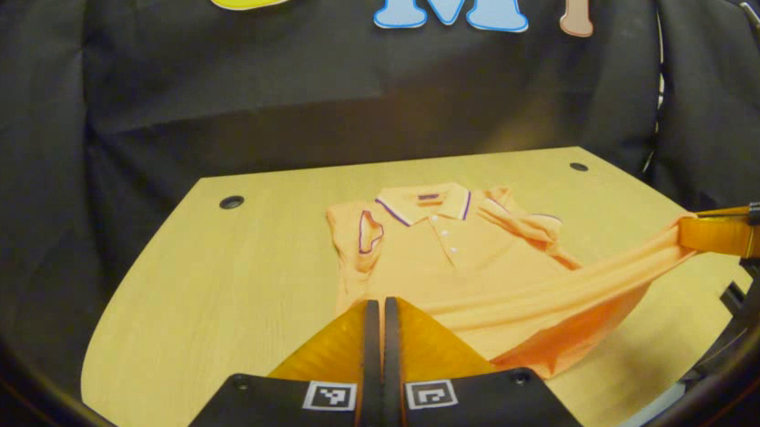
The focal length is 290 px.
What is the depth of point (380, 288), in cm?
35.2
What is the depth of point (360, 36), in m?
0.607
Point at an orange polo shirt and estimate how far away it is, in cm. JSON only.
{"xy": [441, 246], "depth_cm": 42.9}
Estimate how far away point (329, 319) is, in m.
0.311
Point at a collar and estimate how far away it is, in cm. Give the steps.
Location: (413, 202)
Edges: (385, 207), (471, 200)
Apparent size = √((471 − 385)² + (207 − 200)²) = 86 px
Physical size ≈ 16.5 cm
Depth = focal length × physical size / apparent size = 290 × 16.5 / 86 = 55.6 cm
